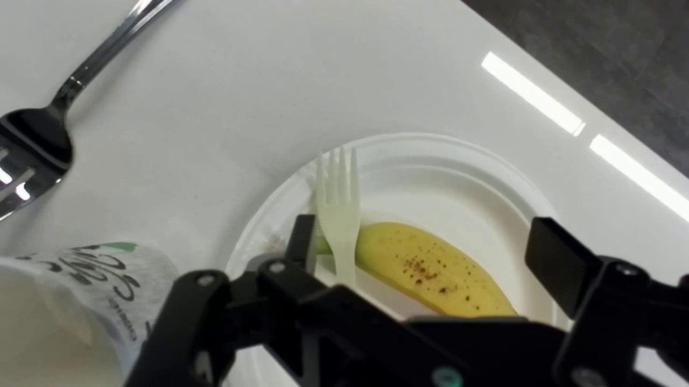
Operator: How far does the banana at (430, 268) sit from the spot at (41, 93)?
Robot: They're about 9.4 inches apart.
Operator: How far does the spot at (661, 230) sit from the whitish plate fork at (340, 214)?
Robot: They're about 9.3 inches apart.
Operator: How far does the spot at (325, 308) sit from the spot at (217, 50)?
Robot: They're about 7.6 inches apart.
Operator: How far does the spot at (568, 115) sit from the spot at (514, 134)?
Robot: They're about 1.6 inches apart.
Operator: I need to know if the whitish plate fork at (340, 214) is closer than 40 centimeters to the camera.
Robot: yes
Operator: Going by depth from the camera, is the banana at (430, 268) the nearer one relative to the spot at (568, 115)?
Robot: yes
